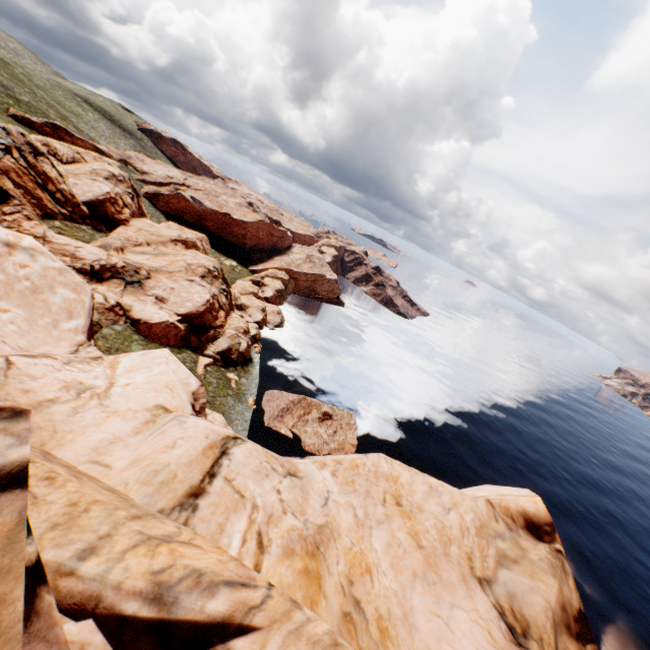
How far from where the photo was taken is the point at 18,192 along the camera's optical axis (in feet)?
125

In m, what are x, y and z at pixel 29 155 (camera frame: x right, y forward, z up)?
(-36.51, 40.22, 20.93)

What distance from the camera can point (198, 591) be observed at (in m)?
4.83

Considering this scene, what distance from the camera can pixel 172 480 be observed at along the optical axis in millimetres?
7328

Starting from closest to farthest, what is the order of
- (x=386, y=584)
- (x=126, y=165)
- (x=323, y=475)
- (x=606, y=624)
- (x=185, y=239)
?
(x=386, y=584) → (x=323, y=475) → (x=606, y=624) → (x=185, y=239) → (x=126, y=165)

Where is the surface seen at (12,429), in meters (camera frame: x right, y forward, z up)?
(-3.87, 4.02, -1.29)

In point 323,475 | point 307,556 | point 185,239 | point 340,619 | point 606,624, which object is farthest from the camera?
point 185,239

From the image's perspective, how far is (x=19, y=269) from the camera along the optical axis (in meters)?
13.3

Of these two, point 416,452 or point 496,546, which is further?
point 416,452

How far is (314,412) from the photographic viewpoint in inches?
1703

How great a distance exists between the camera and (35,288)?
13.4 meters

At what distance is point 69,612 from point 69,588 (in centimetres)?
29

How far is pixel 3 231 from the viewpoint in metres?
14.0

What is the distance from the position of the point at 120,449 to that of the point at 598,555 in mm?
64755

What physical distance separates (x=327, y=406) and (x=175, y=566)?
1587 inches

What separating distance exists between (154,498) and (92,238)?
50.4 m

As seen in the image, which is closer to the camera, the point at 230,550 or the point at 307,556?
the point at 230,550

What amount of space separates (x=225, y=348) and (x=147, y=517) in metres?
38.1

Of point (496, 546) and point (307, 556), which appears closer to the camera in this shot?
point (307, 556)

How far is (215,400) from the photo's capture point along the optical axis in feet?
121

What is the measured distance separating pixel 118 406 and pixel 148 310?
3142 centimetres

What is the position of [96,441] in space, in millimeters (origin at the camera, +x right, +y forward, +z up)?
(-6150, 8766, -3136)

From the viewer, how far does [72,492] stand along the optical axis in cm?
578
